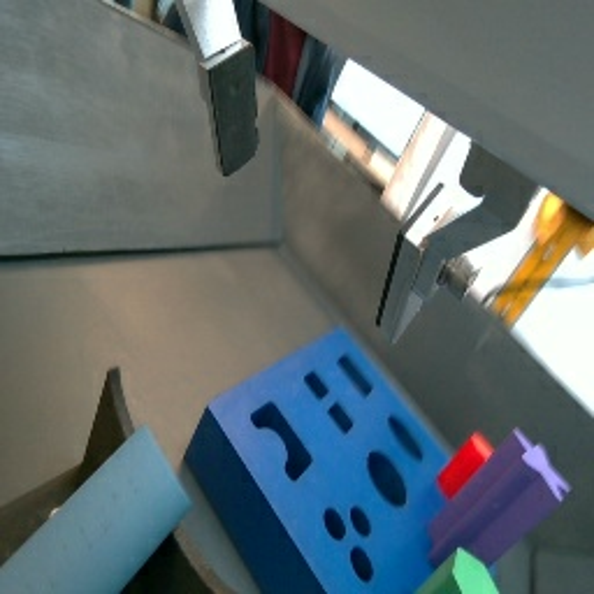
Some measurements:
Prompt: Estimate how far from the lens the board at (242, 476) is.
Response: 25.3 centimetres

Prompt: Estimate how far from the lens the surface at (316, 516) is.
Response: 25.6 centimetres

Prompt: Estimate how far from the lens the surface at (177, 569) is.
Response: 18.8 centimetres

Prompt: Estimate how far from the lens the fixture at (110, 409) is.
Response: 21.0 centimetres

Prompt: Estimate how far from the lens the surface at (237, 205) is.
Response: 54.9 centimetres

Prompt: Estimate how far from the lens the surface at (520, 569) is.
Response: 43.3 centimetres

